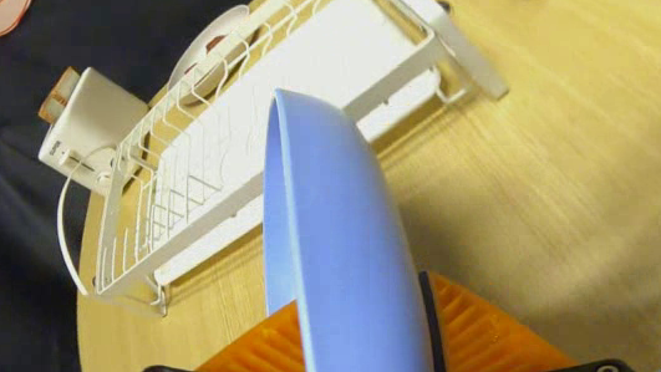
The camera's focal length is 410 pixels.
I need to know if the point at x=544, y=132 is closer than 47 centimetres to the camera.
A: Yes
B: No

A: Yes

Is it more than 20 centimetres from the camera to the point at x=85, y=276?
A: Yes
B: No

A: Yes

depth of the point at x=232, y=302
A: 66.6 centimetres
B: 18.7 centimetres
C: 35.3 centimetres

C: 35.3 centimetres

